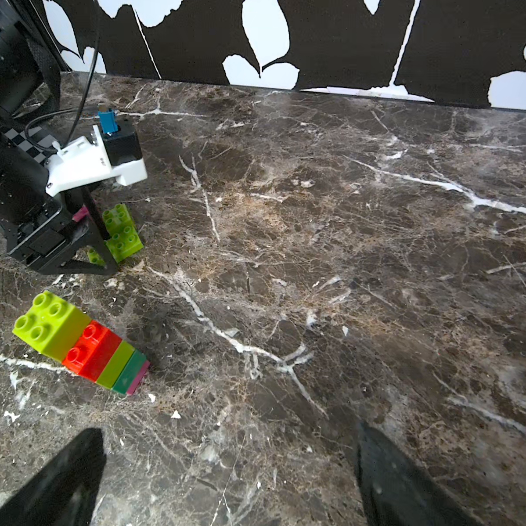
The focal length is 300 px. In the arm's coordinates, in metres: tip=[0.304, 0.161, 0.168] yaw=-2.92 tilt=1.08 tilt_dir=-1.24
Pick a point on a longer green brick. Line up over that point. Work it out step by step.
Longer green brick: pixel (138, 359)
Going straight down, the gripper lands at: (266, 468)
Gap right in the image ≈ -0.097 m
Gap up in the image ≈ 0.068 m
Image right, in the arm's axes = (cos(yaw), sin(yaw)) = (cos(-2.92), sin(-2.92)) = (-0.976, -0.220)
Image up, in the arm's axes = (-sin(yaw), cos(yaw)) = (0.220, -0.976)
Move = gap right × image right + gap up × image up = -0.097 × (-0.976, -0.220) + 0.068 × (0.220, -0.976) = (0.110, -0.045) m
Target = tip + move = (0.304, 0.161) + (0.110, -0.045) = (0.414, 0.116) m
Length of the move = √(0.110² + (-0.045)²) = 0.119 m
Lined up before the move (within 0.02 m)? 0.119 ≥ 0.02, so no
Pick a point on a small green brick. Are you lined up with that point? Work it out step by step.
Small green brick: pixel (52, 324)
Going straight down, the gripper lands at: (266, 468)
Gap right in the image ≈ -0.120 m
Gap up in the image ≈ 0.065 m
Image right, in the arm's axes = (cos(yaw), sin(yaw)) = (cos(-2.92), sin(-2.92)) = (-0.976, -0.220)
Image up, in the arm's axes = (-sin(yaw), cos(yaw)) = (0.220, -0.976)
Move = gap right × image right + gap up × image up = -0.120 × (-0.976, -0.220) + 0.065 × (0.220, -0.976) = (0.131, -0.037) m
Target = tip + move = (0.304, 0.161) + (0.131, -0.037) = (0.435, 0.124) m
Length of the move = √(0.131² + (-0.037)²) = 0.136 m
Lined up (within 0.02 m)? 0.136 ≥ 0.02, so no
